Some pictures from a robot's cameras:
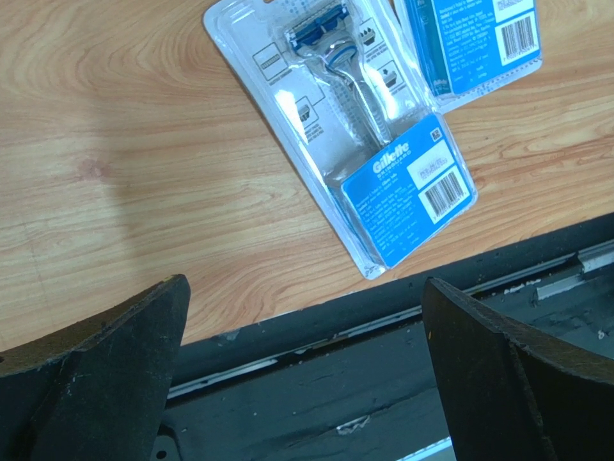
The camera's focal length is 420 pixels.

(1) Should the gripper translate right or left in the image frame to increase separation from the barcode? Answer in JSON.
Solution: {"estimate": "left"}
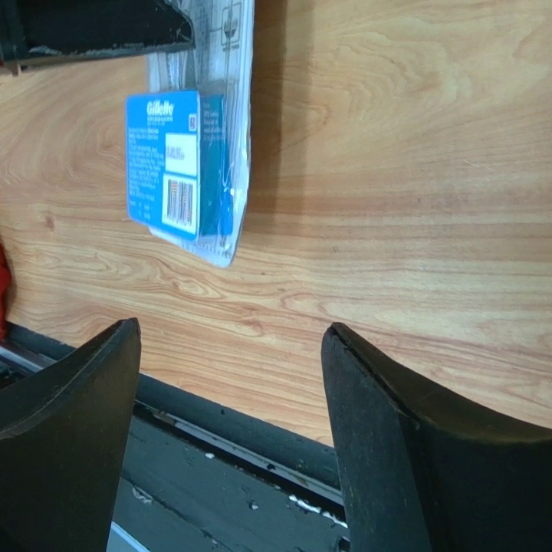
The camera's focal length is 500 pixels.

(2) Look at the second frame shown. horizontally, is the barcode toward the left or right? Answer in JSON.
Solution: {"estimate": "left"}
